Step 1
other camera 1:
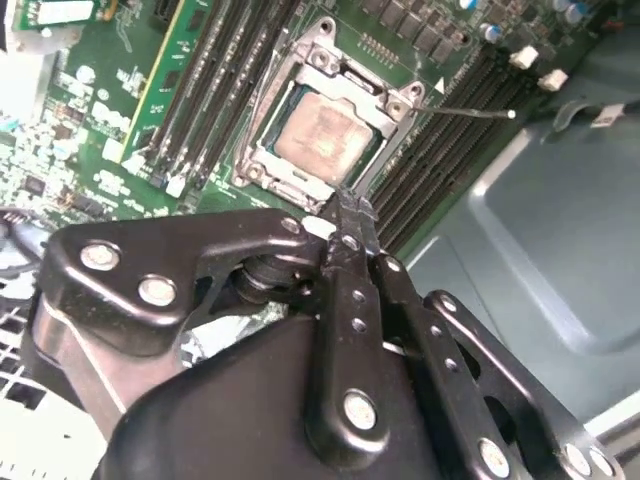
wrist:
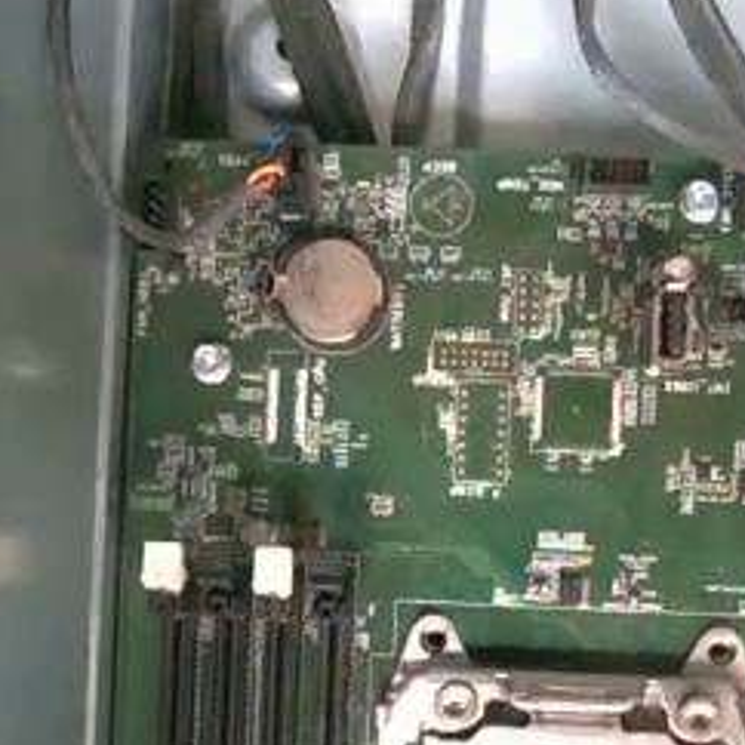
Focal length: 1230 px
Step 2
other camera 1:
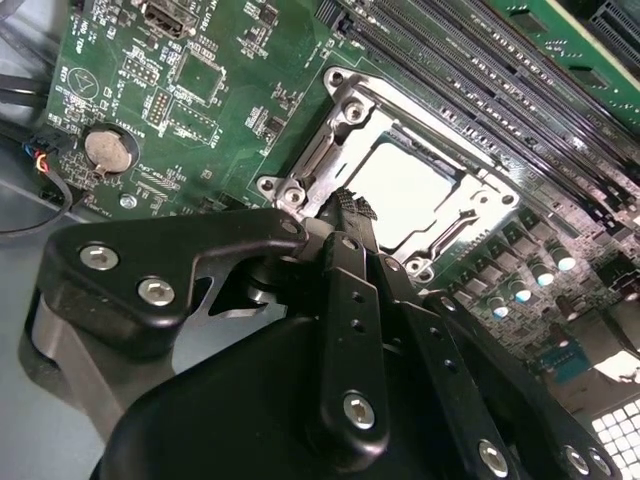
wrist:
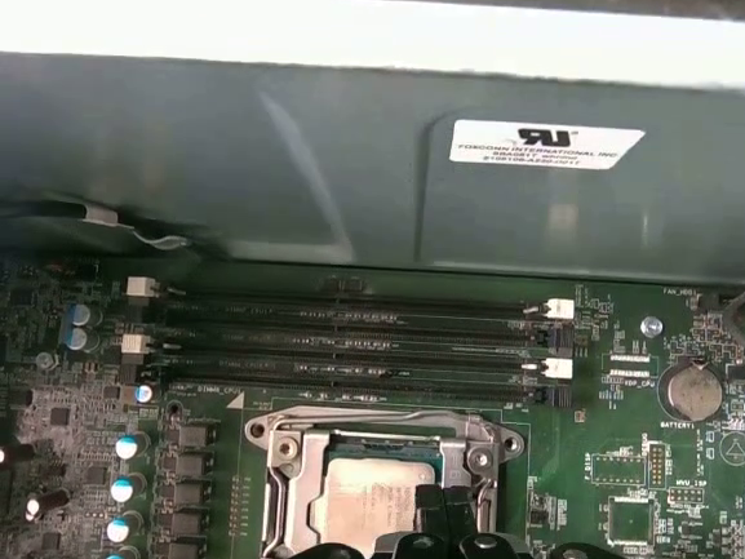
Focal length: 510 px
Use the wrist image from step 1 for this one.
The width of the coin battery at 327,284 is 2.3 centimeters.
